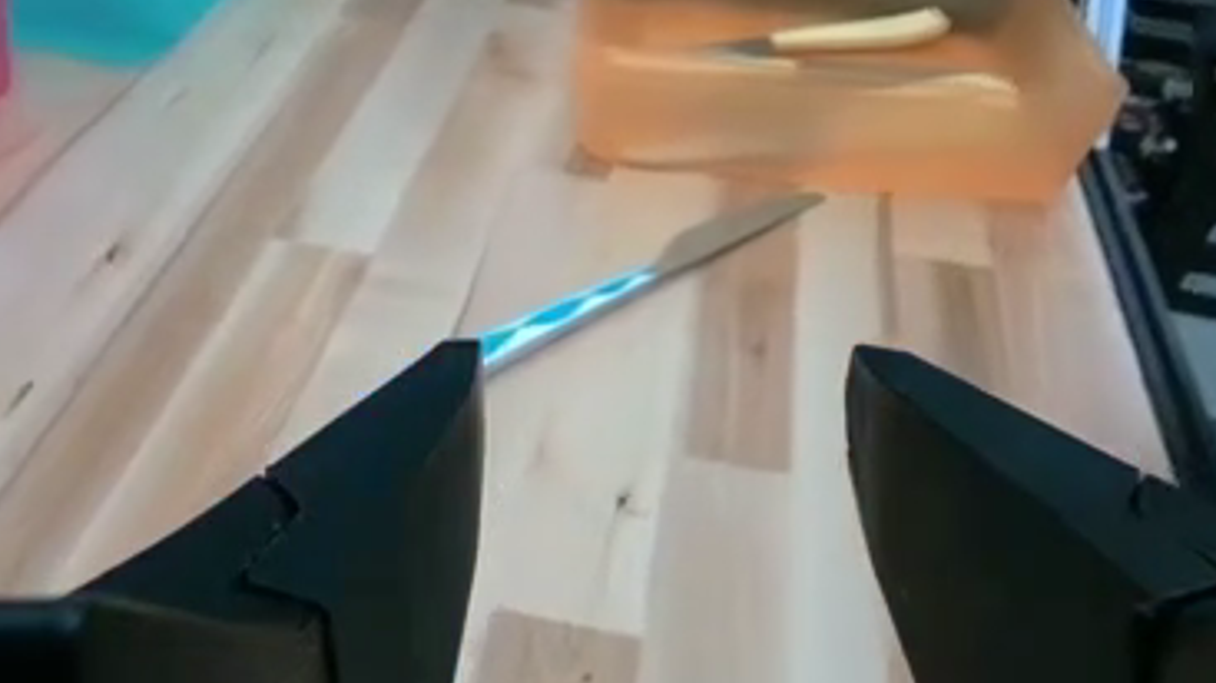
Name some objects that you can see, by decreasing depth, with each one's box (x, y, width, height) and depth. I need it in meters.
knife with beige handle: [709, 7, 242, 53]; 0.623 m
blue handled knife: [480, 192, 345, 183]; 0.412 m

